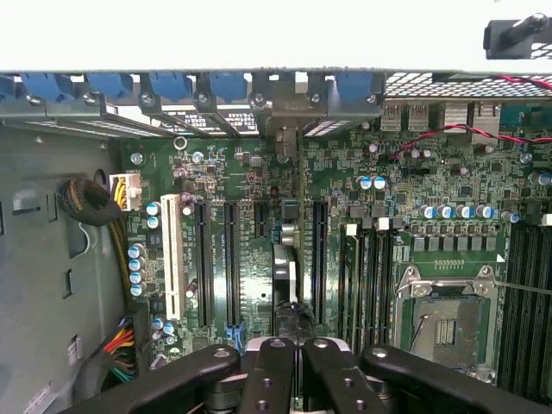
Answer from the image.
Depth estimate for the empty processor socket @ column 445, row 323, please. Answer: Its depth is about 9.8 inches.
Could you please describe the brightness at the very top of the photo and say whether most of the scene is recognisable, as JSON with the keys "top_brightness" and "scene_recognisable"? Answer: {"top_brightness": "very bright, almost pure white", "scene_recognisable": true}
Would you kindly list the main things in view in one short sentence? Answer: A black gripper is over a green circuit board with slots, a processor socket and capacitors, inside a grey metal case with bundled cables and blue clips.
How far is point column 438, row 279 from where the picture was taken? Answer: 9.6 inches or so.
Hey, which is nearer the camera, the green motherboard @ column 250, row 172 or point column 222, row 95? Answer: Closer: point column 222, row 95
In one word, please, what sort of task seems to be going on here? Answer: Assembly
